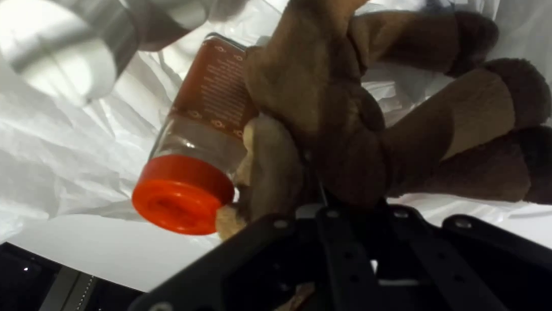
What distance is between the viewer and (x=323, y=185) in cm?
14.7

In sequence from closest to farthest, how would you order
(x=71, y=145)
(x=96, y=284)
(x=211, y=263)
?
(x=211, y=263), (x=71, y=145), (x=96, y=284)

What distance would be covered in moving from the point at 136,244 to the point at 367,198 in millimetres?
389

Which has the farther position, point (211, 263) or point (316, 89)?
point (316, 89)

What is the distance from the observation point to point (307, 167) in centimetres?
15.1

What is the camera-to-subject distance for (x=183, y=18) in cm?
12.8

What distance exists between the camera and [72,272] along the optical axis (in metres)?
0.639

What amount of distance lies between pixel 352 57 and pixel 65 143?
167 mm

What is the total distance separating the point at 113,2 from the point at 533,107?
5.64 inches

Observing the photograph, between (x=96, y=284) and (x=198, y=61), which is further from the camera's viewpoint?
(x=96, y=284)

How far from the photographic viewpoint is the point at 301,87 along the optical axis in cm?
15.2

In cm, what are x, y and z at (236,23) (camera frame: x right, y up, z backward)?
(-2.2, 7.3, -20.4)

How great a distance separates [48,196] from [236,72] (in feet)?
0.426

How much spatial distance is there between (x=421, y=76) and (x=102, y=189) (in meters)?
0.209

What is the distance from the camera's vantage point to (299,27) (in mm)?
152

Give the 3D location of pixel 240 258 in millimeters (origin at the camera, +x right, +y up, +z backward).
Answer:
(-10, -28, -103)

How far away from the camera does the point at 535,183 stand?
0.449 feet

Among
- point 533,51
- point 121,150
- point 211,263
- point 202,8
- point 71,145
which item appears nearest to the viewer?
point 211,263

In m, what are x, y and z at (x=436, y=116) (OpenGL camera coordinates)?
(0.060, 0.015, -0.137)

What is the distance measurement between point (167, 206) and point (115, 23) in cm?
8.8

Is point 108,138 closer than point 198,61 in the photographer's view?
No

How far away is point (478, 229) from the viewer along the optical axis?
0.380 feet

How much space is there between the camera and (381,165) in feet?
0.455
